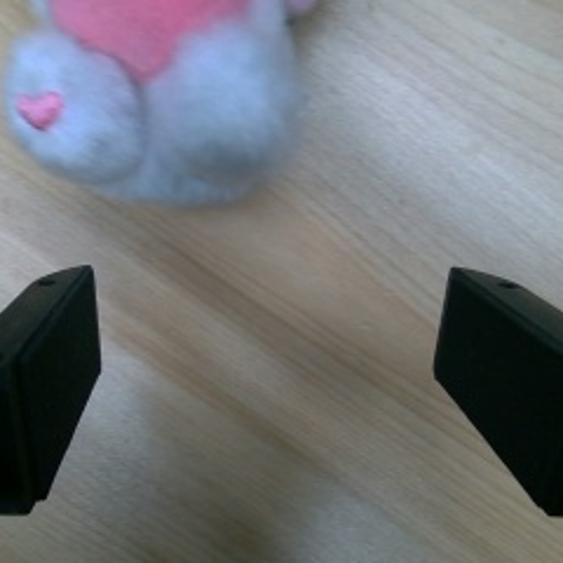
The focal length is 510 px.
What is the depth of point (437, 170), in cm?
12.7
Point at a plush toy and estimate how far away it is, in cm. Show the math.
Position in the image: (153, 87)
Edges: (5, 103), (299, 103)
Size in the image = 299 - 5 = 294 px
Physical size ~ 4.7 cm
Depth = focal length * physical size / size in the image = 510 * 4.7 / 294 = 8.2 cm
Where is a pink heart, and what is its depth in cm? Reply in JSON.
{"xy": [38, 106], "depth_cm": 8.0}
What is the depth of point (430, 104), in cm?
12.6
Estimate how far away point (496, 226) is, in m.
0.13
